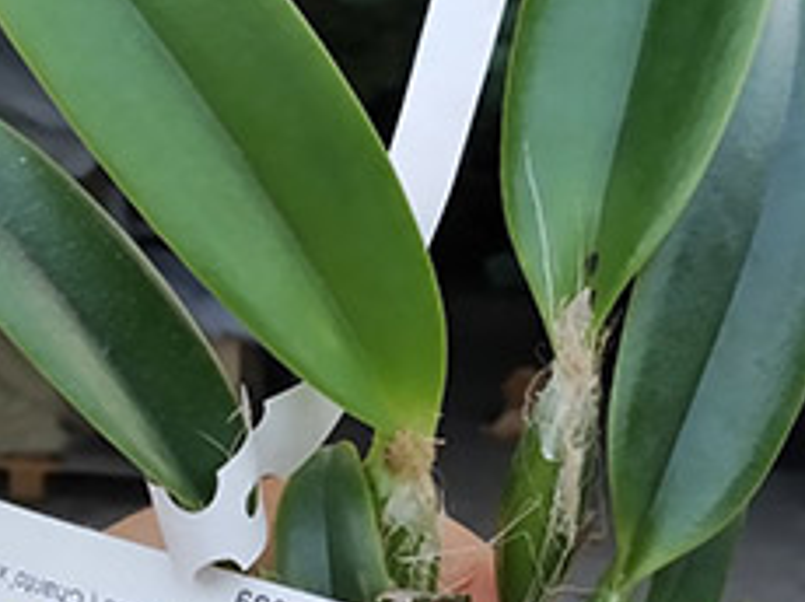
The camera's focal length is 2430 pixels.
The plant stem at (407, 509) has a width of 1 cm.
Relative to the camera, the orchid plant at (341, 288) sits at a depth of 39 cm.
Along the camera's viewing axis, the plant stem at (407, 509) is 40 cm out.
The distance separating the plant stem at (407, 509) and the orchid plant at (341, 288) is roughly 4 cm.
